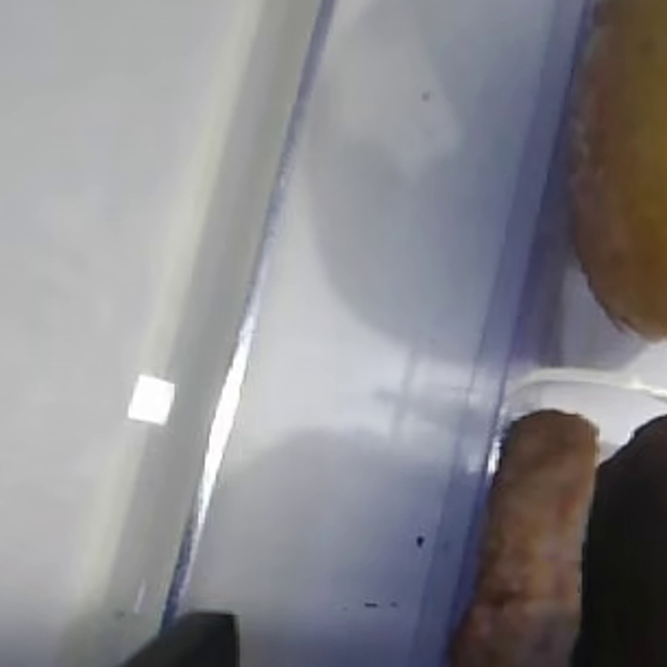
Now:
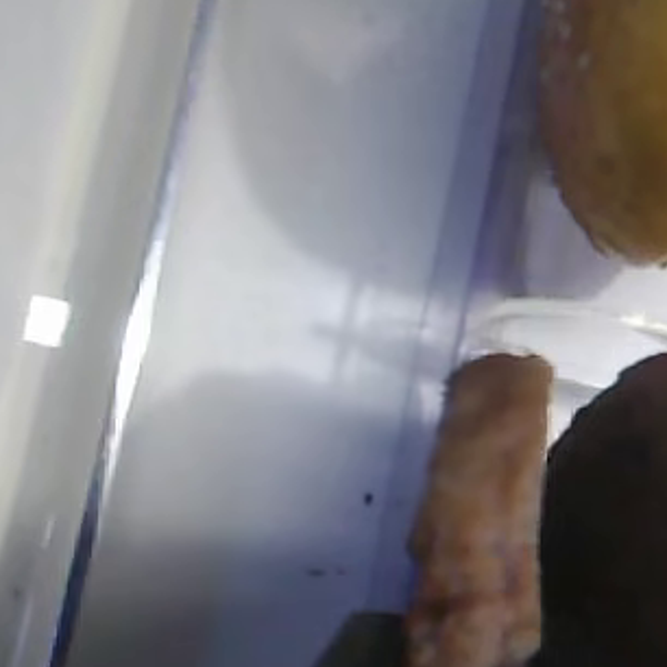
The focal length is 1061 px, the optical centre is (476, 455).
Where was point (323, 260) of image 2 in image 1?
[386, 335]
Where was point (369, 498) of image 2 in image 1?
[421, 540]
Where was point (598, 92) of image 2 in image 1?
[611, 200]
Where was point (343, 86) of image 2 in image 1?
[407, 189]
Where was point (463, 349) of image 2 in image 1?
[503, 411]
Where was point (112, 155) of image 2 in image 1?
[213, 247]
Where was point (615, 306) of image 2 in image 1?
[635, 375]
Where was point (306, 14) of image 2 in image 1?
[377, 130]
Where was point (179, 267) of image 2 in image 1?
[265, 340]
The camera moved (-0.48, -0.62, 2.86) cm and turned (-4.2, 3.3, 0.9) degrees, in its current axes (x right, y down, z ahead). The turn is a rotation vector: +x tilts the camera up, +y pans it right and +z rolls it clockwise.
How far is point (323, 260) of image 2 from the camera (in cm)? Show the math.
Match in image 1: (386, 335)
Lens distortion: small
Without the rotation = (386, 335) rotated by (4.2, -3.3, -0.9) degrees = (320, 256)
Shift in y = 256 - 260 = -4 px, too small to triangulate
Depth by eye ≈ 20.0 cm
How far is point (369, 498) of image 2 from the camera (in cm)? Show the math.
Match in image 1: (421, 540)
Lens distortion: small
Without the rotation = (421, 540) rotated by (4.2, -3.3, -0.9) degrees = (360, 464)
Shift in y = 464 - 498 = -34 px
Pixels from centre = 464 - 455 = 9 px
Depth = (focal length * move down - pixels from centre * move ahead) / shift = (1061 * (-0.62) - 9 * 2.86) / (-34) = (-657.82 - 25.74) / (-34) = -683.56 / (-34) = 20.1 cm
